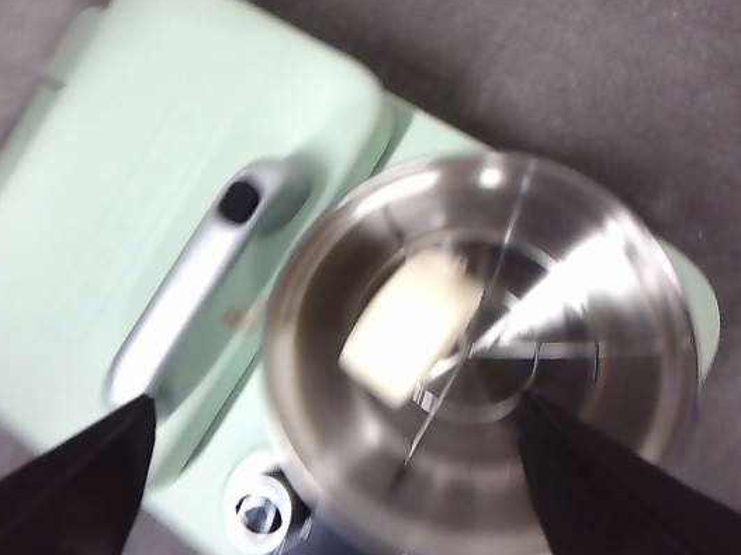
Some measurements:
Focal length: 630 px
[INFO] true width of the smooth cream-white block: 37 mm
[INFO] true length of the smooth cream-white block: 65 mm
